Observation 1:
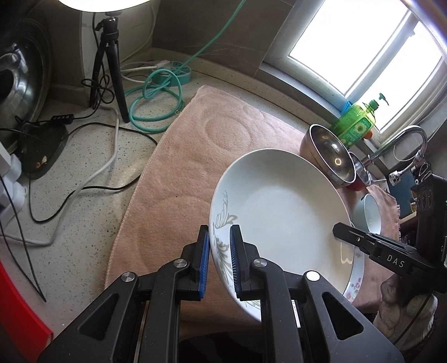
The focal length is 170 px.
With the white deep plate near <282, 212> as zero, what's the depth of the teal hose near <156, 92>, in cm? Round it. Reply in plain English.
Relative to the camera, the teal hose near <156, 92> is deeper than the white deep plate near <282, 212> by 18 cm.

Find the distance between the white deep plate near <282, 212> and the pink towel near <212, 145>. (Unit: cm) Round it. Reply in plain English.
A string stretched from the white deep plate near <282, 212> to the pink towel near <212, 145> would measure 16 cm.

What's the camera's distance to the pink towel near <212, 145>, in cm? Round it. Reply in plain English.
Relative to the camera, the pink towel near <212, 145> sits at a depth of 28 cm.

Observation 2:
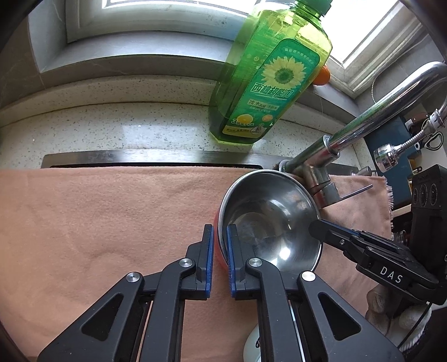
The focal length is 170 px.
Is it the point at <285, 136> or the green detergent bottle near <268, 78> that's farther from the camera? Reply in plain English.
Ranking the point at <285, 136> and the green detergent bottle near <268, 78> by depth, the farther comes out as the point at <285, 136>.

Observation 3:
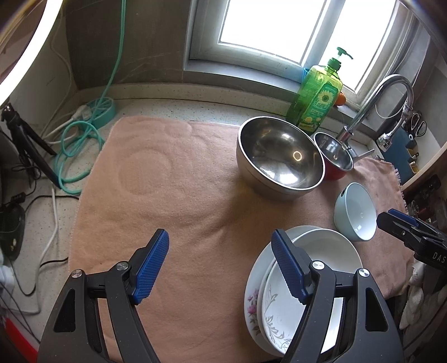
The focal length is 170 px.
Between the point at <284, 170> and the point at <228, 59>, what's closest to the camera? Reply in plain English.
Looking at the point at <284, 170> and the point at <228, 59>, the camera sits closer to the point at <284, 170>.

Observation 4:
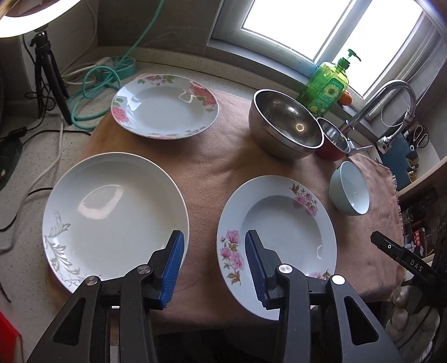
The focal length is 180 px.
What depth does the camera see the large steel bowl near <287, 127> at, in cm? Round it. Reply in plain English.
The camera is separated from the large steel bowl near <287, 127> by 33 cm.

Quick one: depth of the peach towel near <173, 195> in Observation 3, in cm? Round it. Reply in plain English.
The peach towel near <173, 195> in Observation 3 has a depth from the camera of 24 cm.

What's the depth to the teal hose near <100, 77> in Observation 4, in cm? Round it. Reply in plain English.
Measured from the camera, the teal hose near <100, 77> in Observation 4 is 32 cm away.

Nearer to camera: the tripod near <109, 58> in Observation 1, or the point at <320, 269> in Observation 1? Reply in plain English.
Out of the tripod near <109, 58> in Observation 1 and the point at <320, 269> in Observation 1, closest to the camera is the point at <320, 269> in Observation 1.

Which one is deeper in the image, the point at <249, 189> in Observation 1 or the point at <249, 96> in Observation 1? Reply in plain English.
Comparing the point at <249, 96> in Observation 1 with the point at <249, 189> in Observation 1, the object at greater depth is the point at <249, 96> in Observation 1.

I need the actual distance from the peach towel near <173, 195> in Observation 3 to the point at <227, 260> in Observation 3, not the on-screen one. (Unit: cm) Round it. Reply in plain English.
Taking depth into account, the peach towel near <173, 195> in Observation 3 and the point at <227, 260> in Observation 3 are 12 cm apart.

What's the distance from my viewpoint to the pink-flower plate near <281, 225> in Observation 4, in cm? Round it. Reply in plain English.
The range from the camera to the pink-flower plate near <281, 225> in Observation 4 is 25 cm.

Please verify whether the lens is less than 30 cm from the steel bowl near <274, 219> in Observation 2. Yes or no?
yes

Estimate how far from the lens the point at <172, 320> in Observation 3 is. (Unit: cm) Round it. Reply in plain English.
The range from the camera to the point at <172, 320> in Observation 3 is 16 cm.

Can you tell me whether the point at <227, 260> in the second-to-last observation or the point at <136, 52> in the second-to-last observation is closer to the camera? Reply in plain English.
Between the point at <136, 52> in the second-to-last observation and the point at <227, 260> in the second-to-last observation, the nearer to the camera turns out to be the point at <227, 260> in the second-to-last observation.

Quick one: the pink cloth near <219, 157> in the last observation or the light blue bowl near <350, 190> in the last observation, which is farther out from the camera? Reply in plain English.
Given the light blue bowl near <350, 190> in the last observation and the pink cloth near <219, 157> in the last observation, the farther one from the lens is the light blue bowl.

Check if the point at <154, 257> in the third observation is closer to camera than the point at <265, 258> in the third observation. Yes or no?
yes

